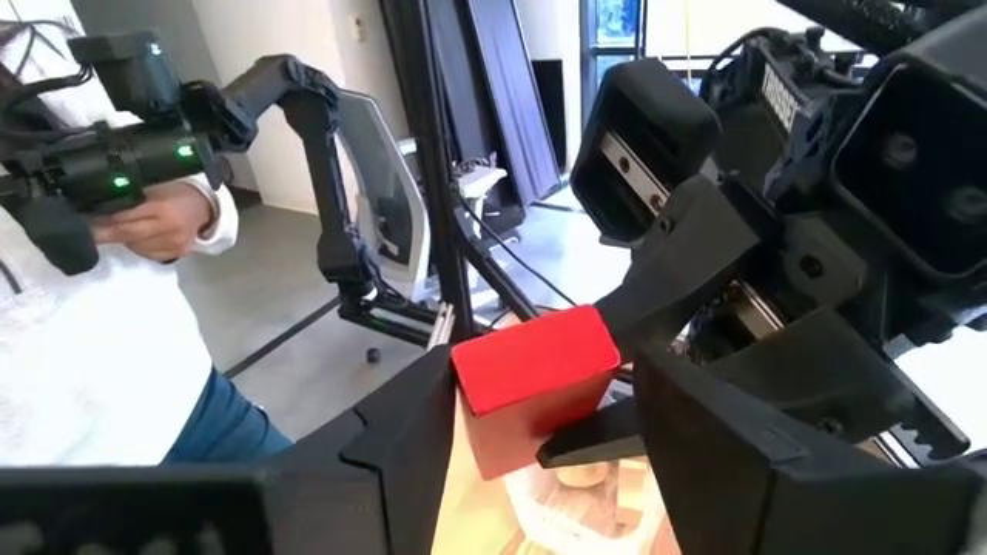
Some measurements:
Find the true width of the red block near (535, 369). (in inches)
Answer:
Roughly 1.3 inches.
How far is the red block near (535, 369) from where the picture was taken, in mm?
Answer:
Roughly 97 millimeters.
